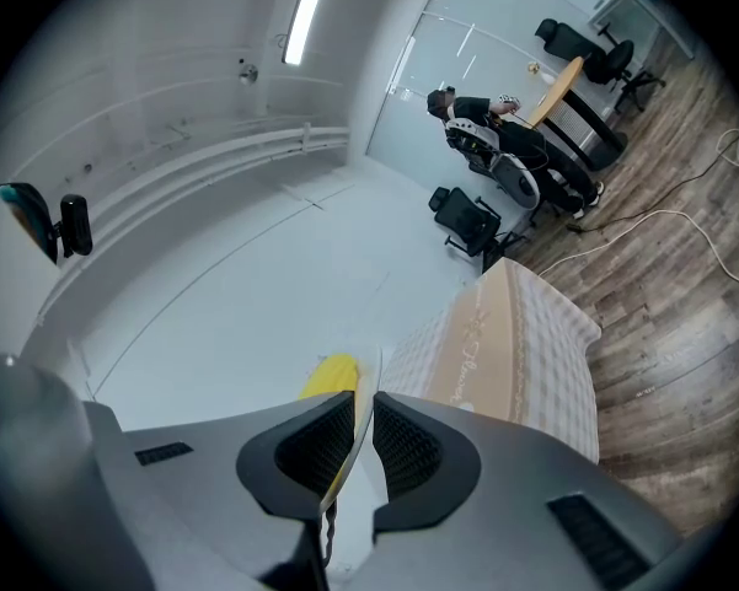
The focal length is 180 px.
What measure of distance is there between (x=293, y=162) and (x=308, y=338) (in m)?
2.627

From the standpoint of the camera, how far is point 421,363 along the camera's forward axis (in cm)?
67.7

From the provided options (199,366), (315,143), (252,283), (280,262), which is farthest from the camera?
(315,143)

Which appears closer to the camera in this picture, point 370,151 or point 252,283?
point 252,283

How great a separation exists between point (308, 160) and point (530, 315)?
3279mm

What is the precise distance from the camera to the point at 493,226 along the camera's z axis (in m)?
1.752

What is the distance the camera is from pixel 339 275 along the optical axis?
1.432 meters

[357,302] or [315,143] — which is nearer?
[357,302]

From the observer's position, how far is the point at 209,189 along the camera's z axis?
156.0 centimetres

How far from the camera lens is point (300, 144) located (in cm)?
173.6

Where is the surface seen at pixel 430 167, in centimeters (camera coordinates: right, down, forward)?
(80.8, -168.8, 211.5)

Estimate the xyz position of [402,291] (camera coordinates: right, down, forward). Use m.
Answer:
(0.279, -0.031, 1.546)

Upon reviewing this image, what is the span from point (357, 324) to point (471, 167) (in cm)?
219.3

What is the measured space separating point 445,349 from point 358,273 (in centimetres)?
105.3

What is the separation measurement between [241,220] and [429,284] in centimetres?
185.4

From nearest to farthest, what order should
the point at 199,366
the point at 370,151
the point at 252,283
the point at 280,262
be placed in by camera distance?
the point at 199,366 → the point at 252,283 → the point at 280,262 → the point at 370,151

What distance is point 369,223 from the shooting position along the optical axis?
76.15 inches

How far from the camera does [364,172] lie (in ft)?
8.444

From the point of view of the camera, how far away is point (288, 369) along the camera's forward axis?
3.166 ft

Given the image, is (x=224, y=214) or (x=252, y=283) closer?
(x=252, y=283)

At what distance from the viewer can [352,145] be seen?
2356 mm

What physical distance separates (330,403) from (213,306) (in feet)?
4.405

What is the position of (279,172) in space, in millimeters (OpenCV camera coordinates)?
(-1171, -1619, 2049)
